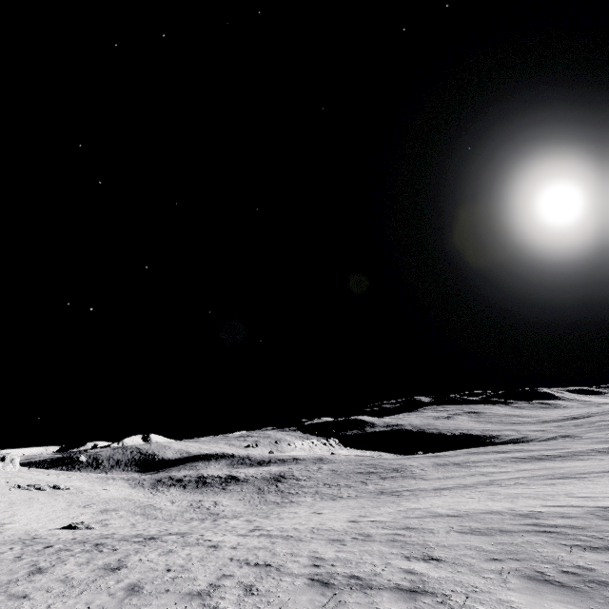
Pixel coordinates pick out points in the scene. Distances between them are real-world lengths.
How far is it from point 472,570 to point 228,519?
2463 centimetres

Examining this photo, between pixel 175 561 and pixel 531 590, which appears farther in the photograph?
pixel 175 561

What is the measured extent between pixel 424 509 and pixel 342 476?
123 ft

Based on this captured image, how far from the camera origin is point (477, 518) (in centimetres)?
1137

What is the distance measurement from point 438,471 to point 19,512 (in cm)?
4818

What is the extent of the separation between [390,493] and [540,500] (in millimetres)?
16866

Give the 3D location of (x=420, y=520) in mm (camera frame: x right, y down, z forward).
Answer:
(4672, 8709, 12305)

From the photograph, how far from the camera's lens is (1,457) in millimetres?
49844

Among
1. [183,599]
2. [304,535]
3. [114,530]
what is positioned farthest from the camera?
[114,530]

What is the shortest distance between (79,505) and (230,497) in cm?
1692

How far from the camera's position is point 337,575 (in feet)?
21.6

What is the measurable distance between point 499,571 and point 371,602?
3078mm

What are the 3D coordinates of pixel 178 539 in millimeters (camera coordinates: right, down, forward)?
(-5302, 9864, 12805)

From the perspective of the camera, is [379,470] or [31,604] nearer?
[31,604]

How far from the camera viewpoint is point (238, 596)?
585 centimetres

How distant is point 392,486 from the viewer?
34.9m

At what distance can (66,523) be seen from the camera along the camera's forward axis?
23.6m

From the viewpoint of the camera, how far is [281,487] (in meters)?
43.9

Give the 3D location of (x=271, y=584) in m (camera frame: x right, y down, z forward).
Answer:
(-0.68, 5.82, 6.32)

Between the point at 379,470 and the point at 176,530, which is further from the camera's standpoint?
the point at 379,470

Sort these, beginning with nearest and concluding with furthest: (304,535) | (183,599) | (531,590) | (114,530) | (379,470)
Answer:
(531,590)
(183,599)
(304,535)
(114,530)
(379,470)

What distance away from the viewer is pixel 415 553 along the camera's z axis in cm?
773

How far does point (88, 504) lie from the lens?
32.4 m
